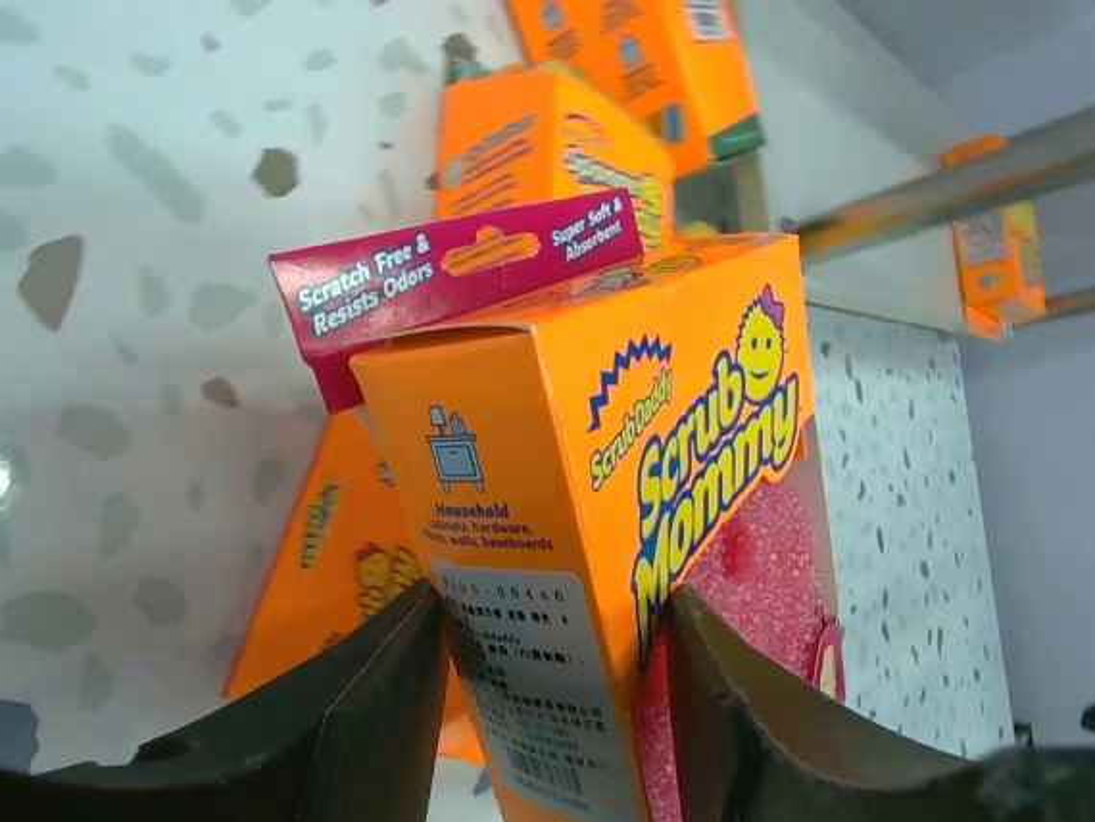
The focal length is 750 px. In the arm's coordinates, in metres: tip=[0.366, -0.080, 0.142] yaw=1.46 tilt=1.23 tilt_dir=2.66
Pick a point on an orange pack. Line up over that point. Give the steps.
Orange pack: pixel (667, 58)
Where the gripper would land: (347, 604)
Gap right in the image ≈ 0.107 m
Gap up in the image ≈ 0.224 m
Image right, in the arm's axes = (cos(yaw), sin(yaw)) = (cos(1.46), sin(1.46)) = (0.111, 0.994)
Image up, in the arm's axes = (-sin(yaw), cos(yaw)) = (-0.994, 0.111)
Move = gap right * image right + gap up * image up = 0.107 * (0.111, 0.994) + 0.224 * (-0.994, 0.111) = (-0.211, 0.131) m
New position = tip + move = (0.366, -0.080) + (-0.211, 0.131) = (0.155, 0.051) m
Length of the move = sqrt((-0.211)^2 + 0.131^2) = 0.248 m
Lined up before moving (within 0.02 m)? 0.248 >= 0.02, so no
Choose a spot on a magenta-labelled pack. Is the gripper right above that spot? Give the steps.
Magenta-labelled pack: pixel (350, 292)
Where the gripper would land: (347, 604)
Gap right in the image ≈ -0.048 m
Gap up in the image ≈ 0.046 m
Image right, in the arm's axes = (cos(yaw), sin(yaw)) = (cos(1.46), sin(1.46)) = (0.111, 0.994)
Image up, in the arm's axes = (-sin(yaw), cos(yaw)) = (-0.994, 0.111)
Move = gap right * image right + gap up * image up = -0.048 * (0.111, 0.994) + 0.046 * (-0.994, 0.111) = (-0.051, -0.043) m
New position = tip + move = (0.366, -0.080) + (-0.051, -0.043) = (0.315, -0.123) m
Length of the move = sqrt((-0.051)^2 + (-0.043)^2) = 0.067 m
Lined up (within 0.02 m)? 0.067 >= 0.02, so no
